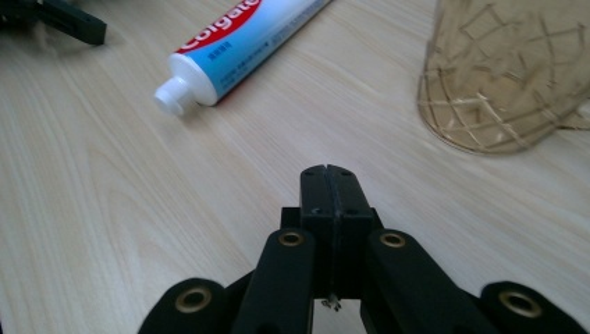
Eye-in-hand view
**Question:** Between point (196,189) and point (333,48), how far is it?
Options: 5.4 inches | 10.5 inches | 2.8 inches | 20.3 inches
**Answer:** 5.4 inches

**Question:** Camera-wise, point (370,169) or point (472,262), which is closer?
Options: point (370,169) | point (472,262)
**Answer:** point (472,262)

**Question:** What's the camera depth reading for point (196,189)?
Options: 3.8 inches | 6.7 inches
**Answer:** 6.7 inches

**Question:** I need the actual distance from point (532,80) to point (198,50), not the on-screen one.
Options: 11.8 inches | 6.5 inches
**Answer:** 6.5 inches

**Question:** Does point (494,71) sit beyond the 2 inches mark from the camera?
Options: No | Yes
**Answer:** Yes

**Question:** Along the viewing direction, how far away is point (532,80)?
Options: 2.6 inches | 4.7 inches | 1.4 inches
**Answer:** 4.7 inches

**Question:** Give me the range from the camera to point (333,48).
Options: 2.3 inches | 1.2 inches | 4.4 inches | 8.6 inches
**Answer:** 8.6 inches

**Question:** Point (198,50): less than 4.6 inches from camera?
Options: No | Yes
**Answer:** No

